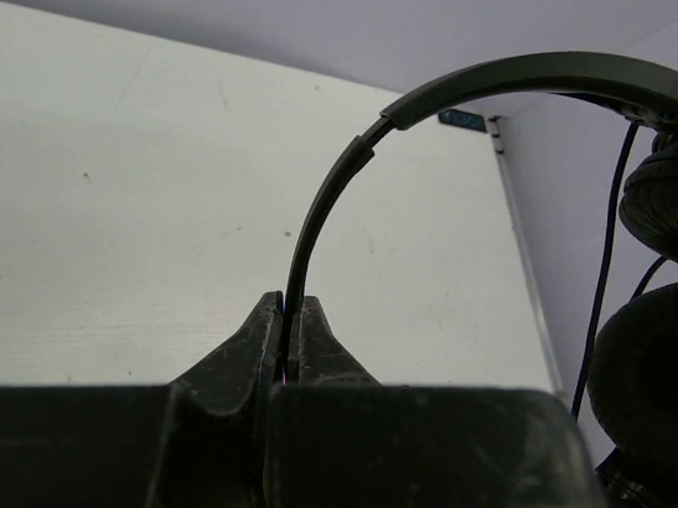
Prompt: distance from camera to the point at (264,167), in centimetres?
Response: It's about 53.6cm away.

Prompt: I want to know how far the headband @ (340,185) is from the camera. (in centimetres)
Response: 12.1cm or so.

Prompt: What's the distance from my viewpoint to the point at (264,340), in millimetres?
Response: 104mm, roughly.

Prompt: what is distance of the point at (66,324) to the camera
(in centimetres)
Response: Somewhere near 39.0cm.

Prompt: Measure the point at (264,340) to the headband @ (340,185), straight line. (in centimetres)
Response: The distance is about 4.3cm.

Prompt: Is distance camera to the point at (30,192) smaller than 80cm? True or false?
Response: true

